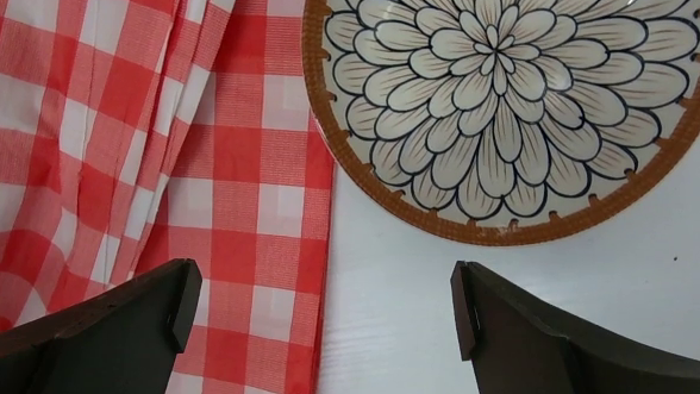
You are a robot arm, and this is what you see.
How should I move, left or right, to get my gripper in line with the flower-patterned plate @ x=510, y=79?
The flower-patterned plate? right.

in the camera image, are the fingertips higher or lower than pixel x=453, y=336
In the camera image, the fingertips appear higher than pixel x=453, y=336.

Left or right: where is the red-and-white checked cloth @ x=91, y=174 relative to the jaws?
Looks like left.

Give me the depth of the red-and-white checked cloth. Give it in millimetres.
270 mm from the camera.

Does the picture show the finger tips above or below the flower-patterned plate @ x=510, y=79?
The finger tips appear below the flower-patterned plate @ x=510, y=79 in the picture.

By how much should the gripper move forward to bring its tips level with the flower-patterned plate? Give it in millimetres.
146 mm more.

